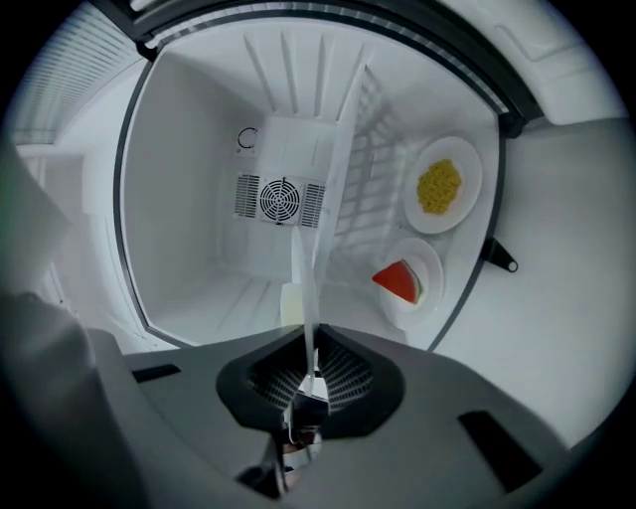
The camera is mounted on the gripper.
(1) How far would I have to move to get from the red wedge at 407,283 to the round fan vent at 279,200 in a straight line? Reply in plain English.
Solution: 27.1 cm or so.
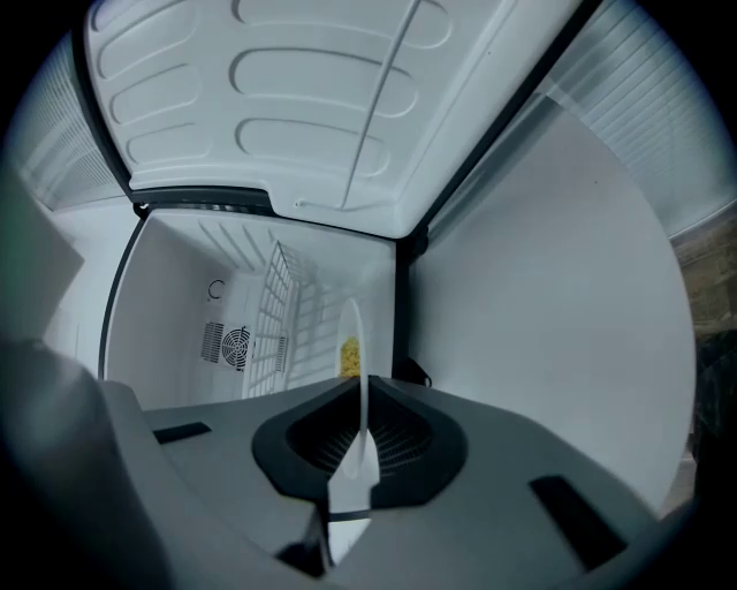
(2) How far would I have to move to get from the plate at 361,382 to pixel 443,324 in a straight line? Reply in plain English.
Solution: 13.6 cm or so.
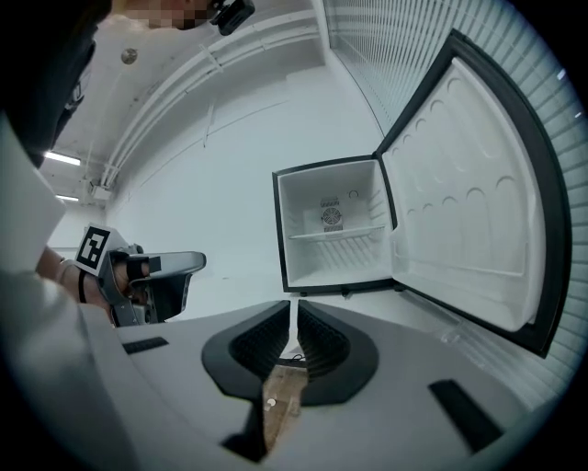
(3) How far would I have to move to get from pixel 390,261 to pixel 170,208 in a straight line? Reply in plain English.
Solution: 189.8 cm or so.
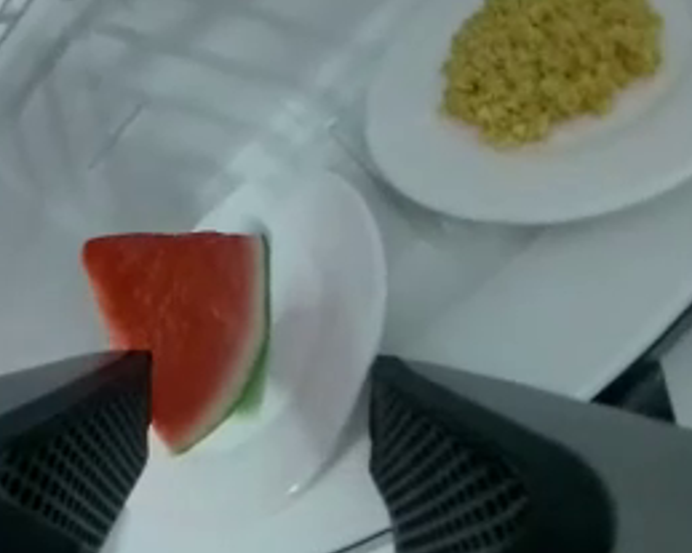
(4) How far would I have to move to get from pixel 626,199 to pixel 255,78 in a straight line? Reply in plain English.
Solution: 19.7 cm or so.
